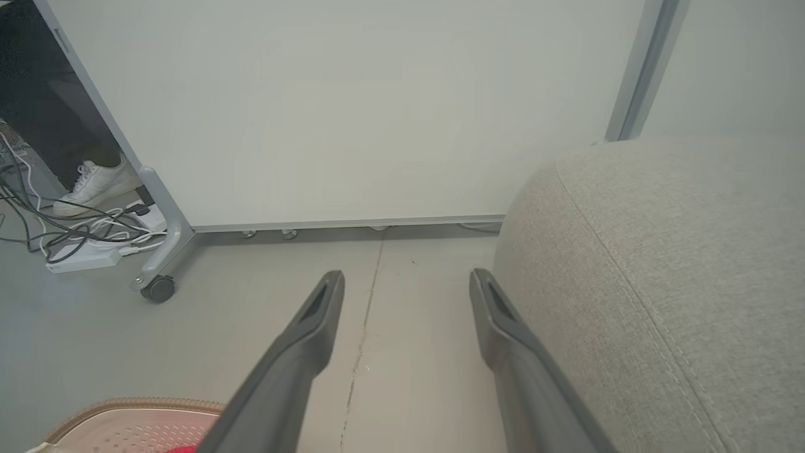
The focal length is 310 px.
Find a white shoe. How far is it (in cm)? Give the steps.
Location: (95, 183)
Edges: (82, 164), (101, 204)
Size in pixels = sqrt((101 - 82)^2 + (204 - 164)^2) = 44 px
Real size: about 13.9 cm
Distance = focal length * real size / size in pixels = 310 * 13.9 / 44 = 97.9 cm
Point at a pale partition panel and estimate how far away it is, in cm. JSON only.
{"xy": [346, 114], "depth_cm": 55.2}
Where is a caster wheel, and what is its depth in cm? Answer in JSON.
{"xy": [157, 290], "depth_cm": 62.6}
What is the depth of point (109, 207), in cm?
100.8
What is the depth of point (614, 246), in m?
0.207
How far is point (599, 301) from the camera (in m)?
0.194
